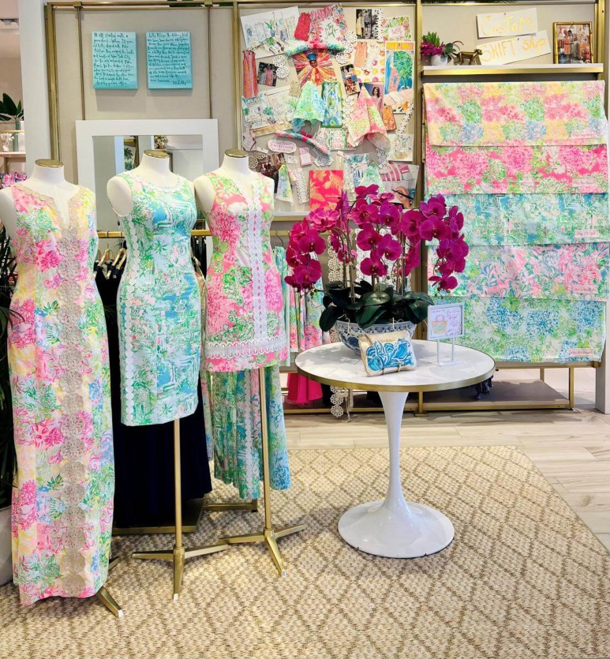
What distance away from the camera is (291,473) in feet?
10.3

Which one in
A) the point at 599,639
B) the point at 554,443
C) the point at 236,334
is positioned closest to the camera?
the point at 599,639

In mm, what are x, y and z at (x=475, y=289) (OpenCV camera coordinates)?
(979, -228, 3797)

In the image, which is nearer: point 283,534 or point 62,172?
point 62,172

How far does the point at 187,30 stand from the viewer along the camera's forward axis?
12.3 ft

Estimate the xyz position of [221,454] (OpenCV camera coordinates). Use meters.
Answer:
(-0.34, 0.51, 2.68)

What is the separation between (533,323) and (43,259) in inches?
112

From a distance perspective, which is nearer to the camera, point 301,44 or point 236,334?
point 236,334

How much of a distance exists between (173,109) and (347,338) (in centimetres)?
207

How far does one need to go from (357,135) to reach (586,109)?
4.20ft

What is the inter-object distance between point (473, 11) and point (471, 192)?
1.04 m

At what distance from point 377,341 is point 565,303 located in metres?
2.08

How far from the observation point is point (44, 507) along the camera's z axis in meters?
2.01

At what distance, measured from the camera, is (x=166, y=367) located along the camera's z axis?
6.81ft

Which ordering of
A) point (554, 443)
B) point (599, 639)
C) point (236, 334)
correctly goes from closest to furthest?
point (599, 639), point (236, 334), point (554, 443)

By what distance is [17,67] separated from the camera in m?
7.69

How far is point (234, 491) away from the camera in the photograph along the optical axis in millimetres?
2980

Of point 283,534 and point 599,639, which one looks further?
point 283,534

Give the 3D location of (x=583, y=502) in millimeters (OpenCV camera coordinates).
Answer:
(1171, 729, 2768)

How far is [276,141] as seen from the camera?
3.80 m

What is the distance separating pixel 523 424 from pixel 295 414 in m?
1.35

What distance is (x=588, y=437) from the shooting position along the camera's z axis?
3580 mm

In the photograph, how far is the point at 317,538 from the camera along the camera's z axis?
2.50 metres
